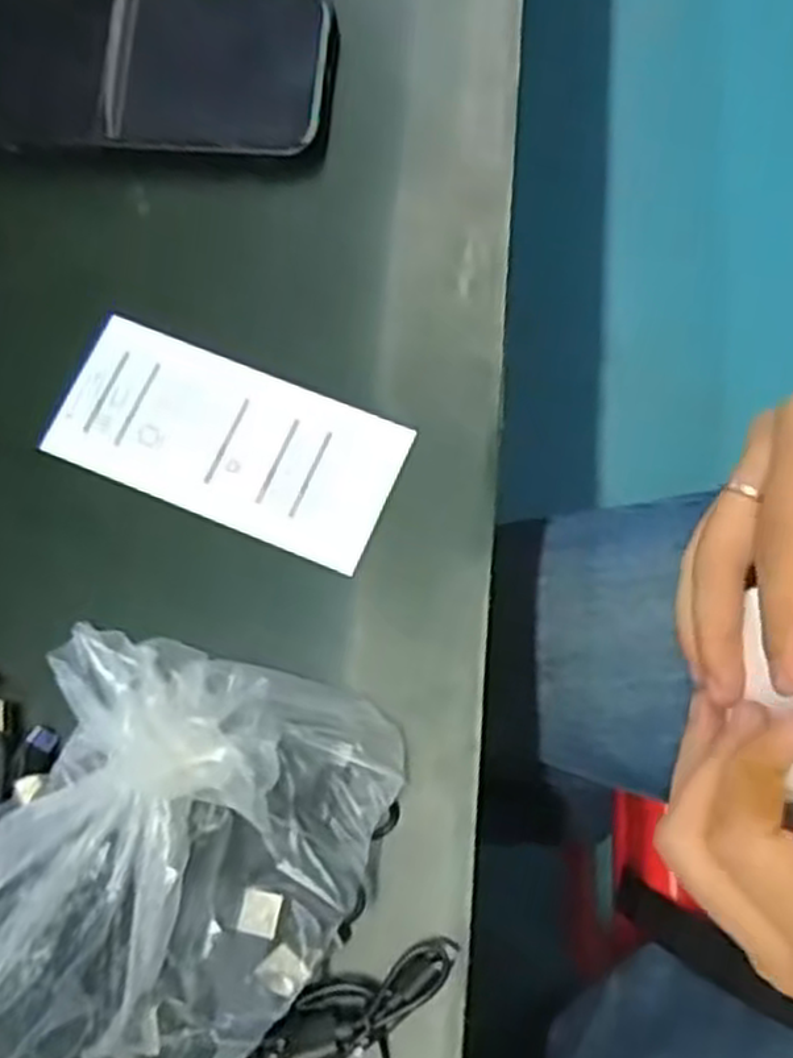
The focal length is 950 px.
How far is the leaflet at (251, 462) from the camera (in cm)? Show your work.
Edge pixels: (72, 381), (385, 507)
Physical span ≈ 11.7 cm
Apparent span = √((385 - 72)² + (507 - 381)²) = 337 px
Distance = focal length × physical span / apparent span = 950 × 11.7 / 337 = 33.0 cm
